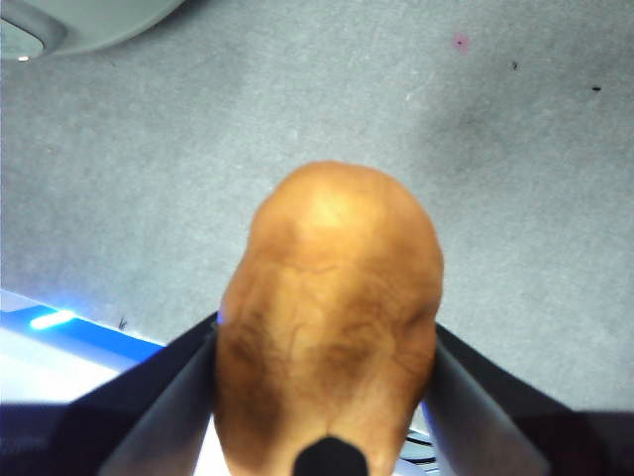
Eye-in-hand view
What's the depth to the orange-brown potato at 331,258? The camera is 89 millimeters from the orange-brown potato at 331,258.
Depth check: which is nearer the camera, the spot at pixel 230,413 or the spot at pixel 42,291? The spot at pixel 230,413, I think.
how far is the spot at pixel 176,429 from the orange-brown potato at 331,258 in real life It's about 48 millimeters.
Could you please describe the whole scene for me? A rounded, orange-brown object that looks like a potato is close to the camera, between the dark, blurry jaws of a gripper. Behind it is a grey, speckled surface with a few small dark specks and a pinkish spot. Part of a smooth, rounded grey object shows at the top left, and there is a white and bright blue area at the lower left.
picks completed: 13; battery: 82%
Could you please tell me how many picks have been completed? 13 picks have been completed.
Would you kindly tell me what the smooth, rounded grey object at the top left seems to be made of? It seems to be made of plastic.
